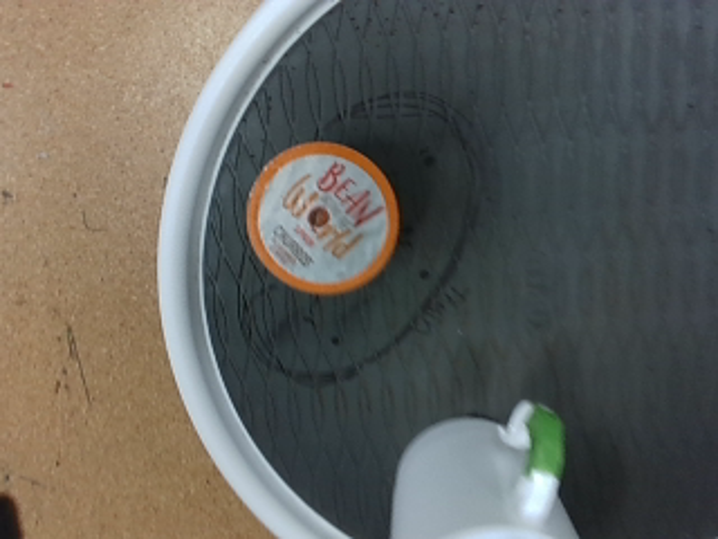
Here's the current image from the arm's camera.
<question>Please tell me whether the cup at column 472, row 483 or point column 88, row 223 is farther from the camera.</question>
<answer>point column 88, row 223</answer>
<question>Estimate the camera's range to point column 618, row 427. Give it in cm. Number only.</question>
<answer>29.0</answer>
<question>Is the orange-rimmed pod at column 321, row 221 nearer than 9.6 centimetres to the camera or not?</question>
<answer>nope</answer>
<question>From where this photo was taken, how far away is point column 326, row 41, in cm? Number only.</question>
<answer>25.3</answer>
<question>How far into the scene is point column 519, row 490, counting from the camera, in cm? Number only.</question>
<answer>22.6</answer>
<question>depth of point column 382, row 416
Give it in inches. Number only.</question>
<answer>11.5</answer>
